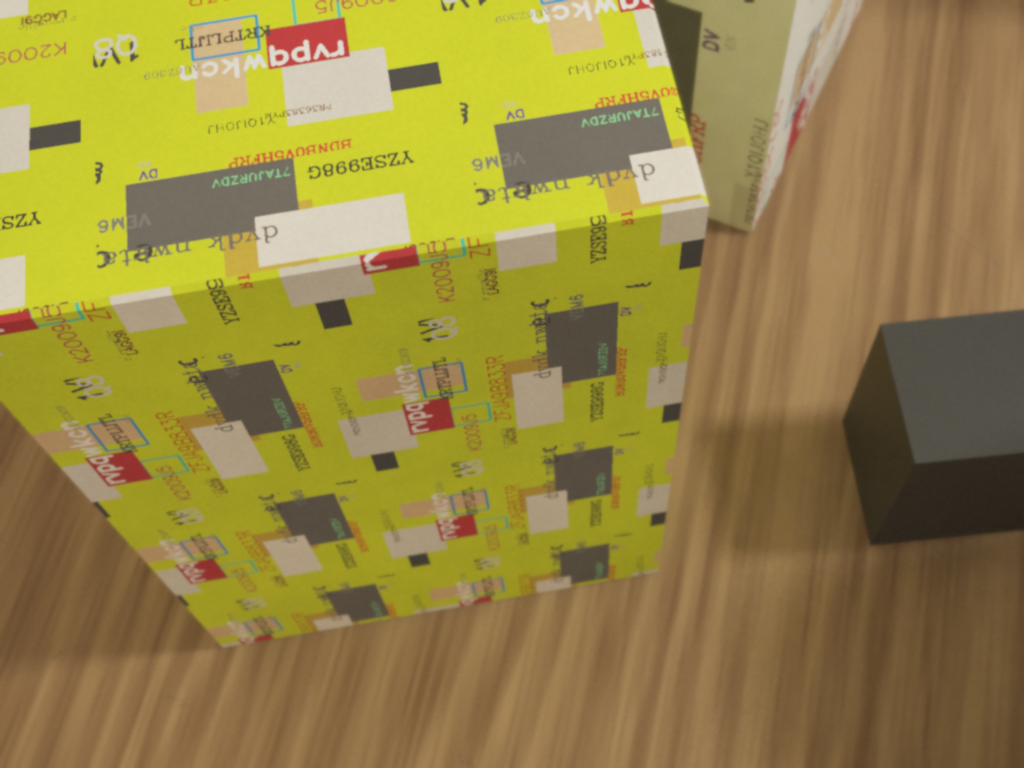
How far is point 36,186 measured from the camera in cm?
17.8

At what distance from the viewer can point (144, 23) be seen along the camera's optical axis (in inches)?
7.50

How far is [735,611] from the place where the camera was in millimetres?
298

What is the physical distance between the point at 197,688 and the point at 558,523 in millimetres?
95

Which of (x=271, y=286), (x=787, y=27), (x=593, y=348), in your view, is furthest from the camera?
(x=787, y=27)

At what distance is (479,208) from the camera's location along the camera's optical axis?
173mm

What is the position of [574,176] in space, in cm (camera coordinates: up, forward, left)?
(2.7, 17.4, -0.8)

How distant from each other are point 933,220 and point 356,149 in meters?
0.210

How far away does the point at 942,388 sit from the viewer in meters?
0.268

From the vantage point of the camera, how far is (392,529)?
0.830 feet

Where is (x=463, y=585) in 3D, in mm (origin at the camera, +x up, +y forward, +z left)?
(-44, 288, 11)

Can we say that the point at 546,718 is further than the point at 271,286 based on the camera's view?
Yes

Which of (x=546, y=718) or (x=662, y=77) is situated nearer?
(x=662, y=77)

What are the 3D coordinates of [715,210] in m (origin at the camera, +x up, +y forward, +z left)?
(0.045, 0.341, -0.053)

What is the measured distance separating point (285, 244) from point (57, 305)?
30mm

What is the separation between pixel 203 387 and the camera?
193 millimetres

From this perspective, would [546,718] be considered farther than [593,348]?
Yes

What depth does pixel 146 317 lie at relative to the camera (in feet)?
0.570

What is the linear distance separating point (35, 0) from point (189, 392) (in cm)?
6.2

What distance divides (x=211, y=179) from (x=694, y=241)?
0.066 m

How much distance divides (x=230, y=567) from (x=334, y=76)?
0.365ft

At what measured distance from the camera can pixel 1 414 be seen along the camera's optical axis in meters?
0.331

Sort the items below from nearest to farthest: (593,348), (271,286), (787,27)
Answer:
(271,286), (593,348), (787,27)
